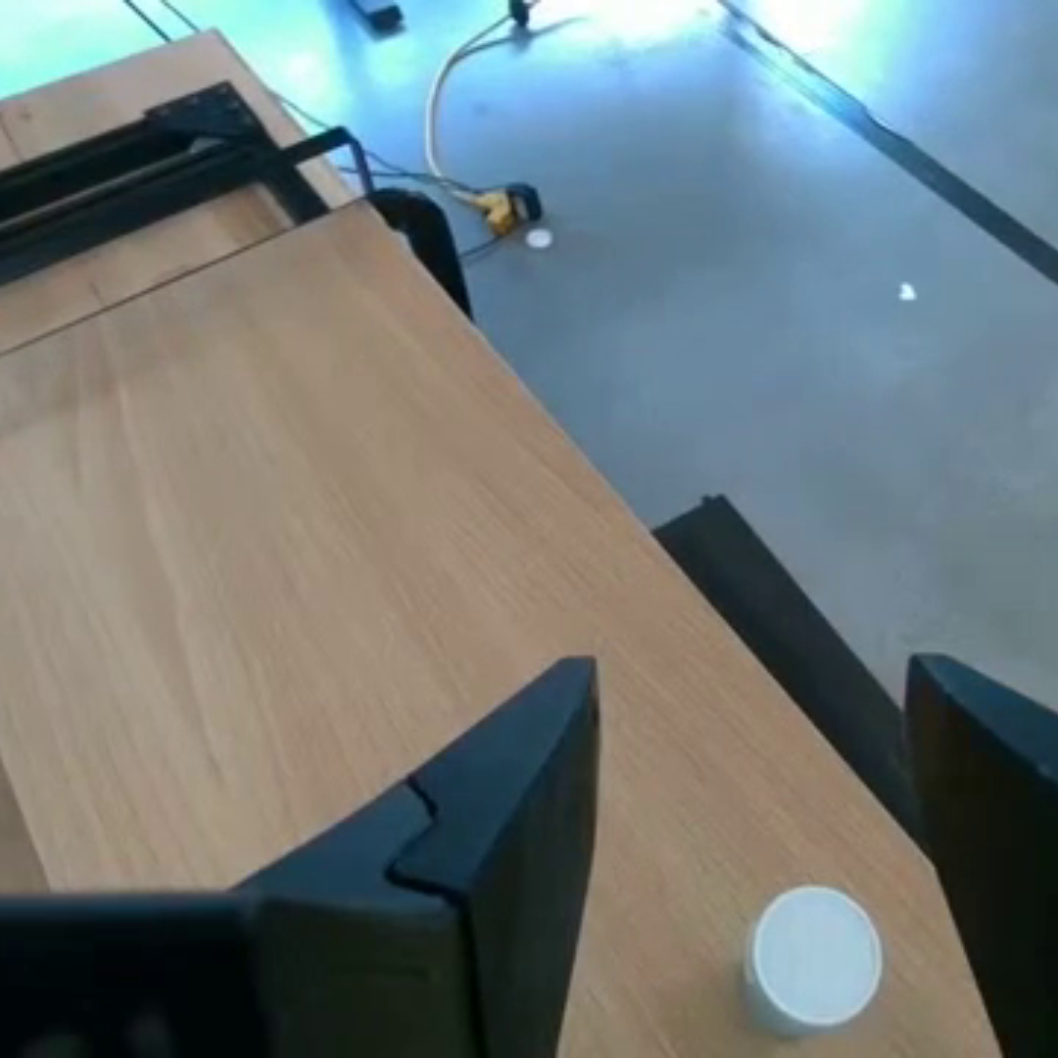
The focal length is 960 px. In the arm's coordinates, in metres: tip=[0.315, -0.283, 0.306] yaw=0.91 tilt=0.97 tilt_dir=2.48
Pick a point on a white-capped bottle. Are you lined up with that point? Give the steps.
White-capped bottle: at (815, 956)
Going straight down, the gripper lands at: (708, 972)
Error right in the picture ≈ 0.018 m
Error up in the picture ≈ -0.009 m
Picture right, in the arm's axes = (cos(yaw), sin(yaw)) = (cos(0.91), sin(0.91)) = (0.614, 0.790)
Picture up, in the arm's axes = (-sin(yaw), cos(yaw)) = (-0.790, 0.614)
Move = error right × picture right + error up × picture up = 0.018 × (0.614, 0.790) + (-0.009) × (-0.790, 0.614) = (0.018, 0.009) m
New position = tip + move = (0.315, -0.283) + (0.018, 0.009) = (0.333, -0.274) m
Distance to move = √(0.018² + 0.009²) = 0.02012 m
Lined up (within 0.02 m)? 0.02012 ≥ 0.02, so no
